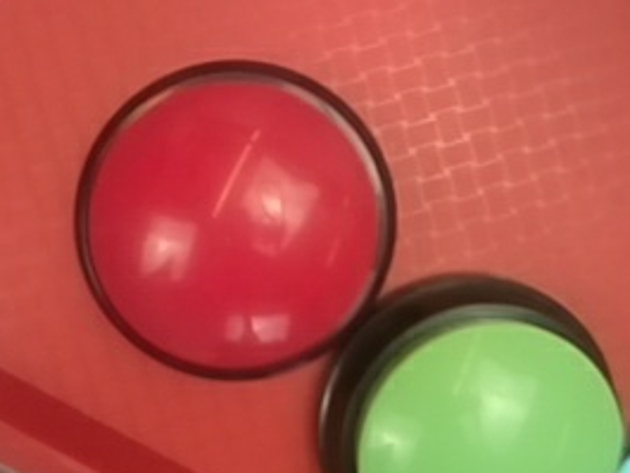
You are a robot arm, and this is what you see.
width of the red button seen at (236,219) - 7.7 centimetres.
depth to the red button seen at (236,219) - 18.7 centimetres.
